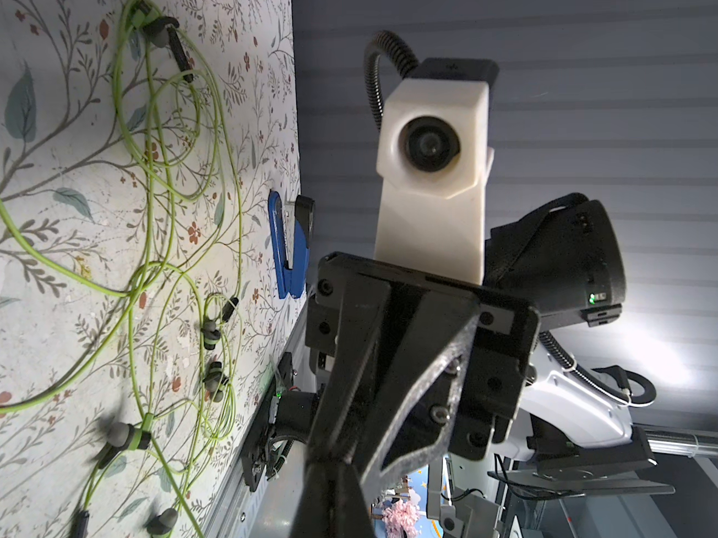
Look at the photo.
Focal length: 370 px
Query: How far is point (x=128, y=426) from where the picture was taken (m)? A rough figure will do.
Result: 0.22 m.
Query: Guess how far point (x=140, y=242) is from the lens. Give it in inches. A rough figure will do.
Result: 9 in.
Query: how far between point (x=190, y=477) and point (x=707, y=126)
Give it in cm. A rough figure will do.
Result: 85 cm.
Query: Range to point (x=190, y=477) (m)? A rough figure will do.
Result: 0.31 m.
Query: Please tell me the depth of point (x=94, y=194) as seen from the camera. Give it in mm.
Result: 194 mm.
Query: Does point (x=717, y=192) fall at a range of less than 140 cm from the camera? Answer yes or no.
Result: Yes.
